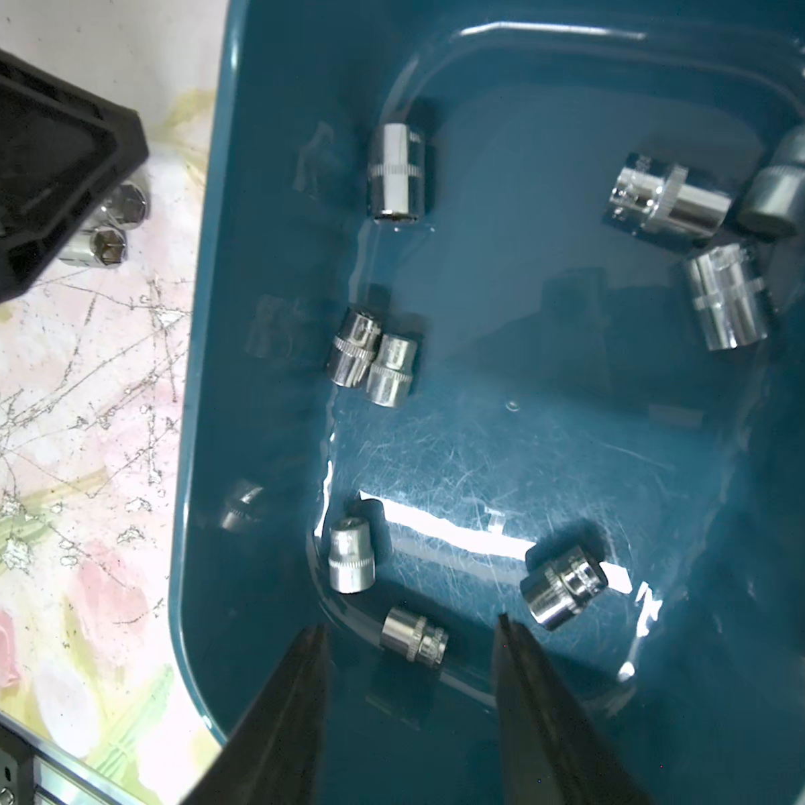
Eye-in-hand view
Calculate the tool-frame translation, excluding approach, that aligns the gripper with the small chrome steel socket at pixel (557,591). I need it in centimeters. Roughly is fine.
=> 5 centimeters right, 4 centimeters down
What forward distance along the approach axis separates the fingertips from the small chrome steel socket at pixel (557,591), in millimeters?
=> approx. 49 millimeters
